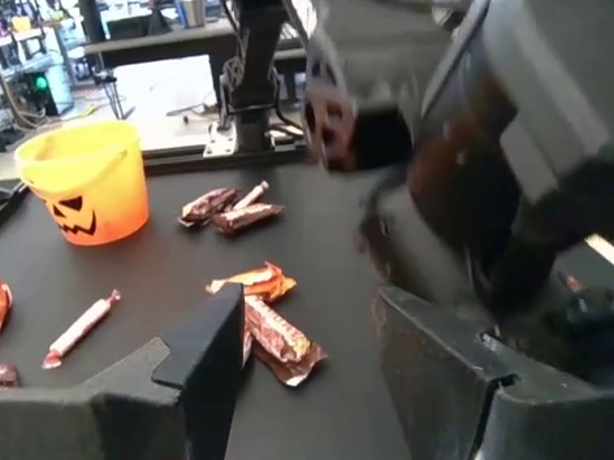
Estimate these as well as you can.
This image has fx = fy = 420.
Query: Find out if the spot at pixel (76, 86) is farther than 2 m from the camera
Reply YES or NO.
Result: YES.
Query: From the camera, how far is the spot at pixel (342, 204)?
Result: About 0.543 m.
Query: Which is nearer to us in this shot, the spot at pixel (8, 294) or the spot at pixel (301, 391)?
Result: The spot at pixel (301, 391).
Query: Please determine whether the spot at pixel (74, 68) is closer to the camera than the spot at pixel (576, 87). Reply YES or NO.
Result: NO.
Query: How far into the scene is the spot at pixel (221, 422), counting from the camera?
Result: About 0.078 m.
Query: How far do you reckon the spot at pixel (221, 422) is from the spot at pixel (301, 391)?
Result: About 0.242 m.
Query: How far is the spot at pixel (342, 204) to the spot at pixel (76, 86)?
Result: About 5.431 m.
